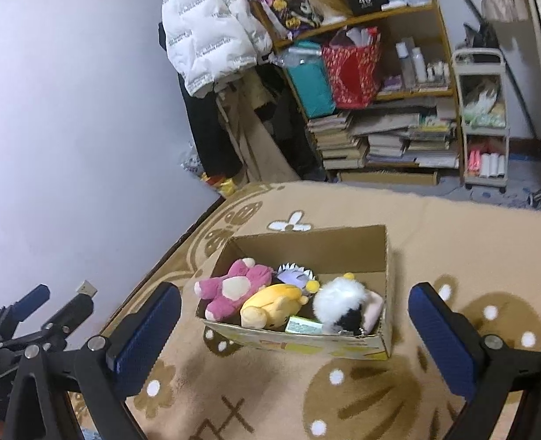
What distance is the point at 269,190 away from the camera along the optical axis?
0.730 m

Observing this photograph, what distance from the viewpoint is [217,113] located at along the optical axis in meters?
1.149

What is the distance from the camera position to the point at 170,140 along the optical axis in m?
1.313

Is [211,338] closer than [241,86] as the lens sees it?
Yes

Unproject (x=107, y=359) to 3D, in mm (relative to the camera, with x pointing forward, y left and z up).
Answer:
(65, 51, -43)

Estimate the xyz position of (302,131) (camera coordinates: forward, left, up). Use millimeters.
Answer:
(1282, -152, 433)

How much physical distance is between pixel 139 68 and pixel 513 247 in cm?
156.2

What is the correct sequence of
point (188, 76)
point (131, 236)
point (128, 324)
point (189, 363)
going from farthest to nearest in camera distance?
point (131, 236) > point (188, 76) > point (189, 363) > point (128, 324)

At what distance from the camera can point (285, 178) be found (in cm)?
134.8

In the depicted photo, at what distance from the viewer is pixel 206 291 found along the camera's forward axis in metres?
0.345

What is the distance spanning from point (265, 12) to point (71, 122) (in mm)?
984

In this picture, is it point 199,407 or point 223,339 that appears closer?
point 199,407

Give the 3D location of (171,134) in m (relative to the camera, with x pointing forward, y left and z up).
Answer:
(1.313, 0.526, 0.442)

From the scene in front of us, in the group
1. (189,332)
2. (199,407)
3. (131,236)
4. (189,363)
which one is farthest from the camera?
(131,236)

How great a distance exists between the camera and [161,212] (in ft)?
4.467

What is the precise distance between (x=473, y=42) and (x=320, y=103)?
66.4 cm

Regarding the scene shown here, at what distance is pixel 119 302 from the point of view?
4.121 feet

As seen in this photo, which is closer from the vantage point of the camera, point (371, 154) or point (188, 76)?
point (188, 76)

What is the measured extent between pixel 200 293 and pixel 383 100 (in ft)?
3.257

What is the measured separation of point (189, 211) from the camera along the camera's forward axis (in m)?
1.473

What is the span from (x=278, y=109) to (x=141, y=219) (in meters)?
0.891

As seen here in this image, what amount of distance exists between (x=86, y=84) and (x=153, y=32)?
45.7 centimetres

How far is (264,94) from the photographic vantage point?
117.8 centimetres
